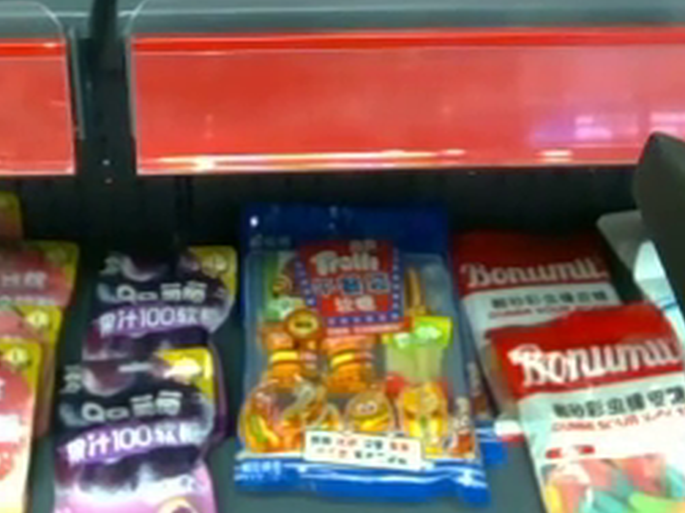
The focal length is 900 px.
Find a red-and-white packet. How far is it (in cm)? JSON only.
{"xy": [631, 495], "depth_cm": 57.7}
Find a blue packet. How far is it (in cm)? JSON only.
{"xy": [353, 421], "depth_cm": 59.8}
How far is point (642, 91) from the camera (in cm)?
25.5
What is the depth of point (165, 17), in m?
0.258
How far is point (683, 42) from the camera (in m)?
0.249
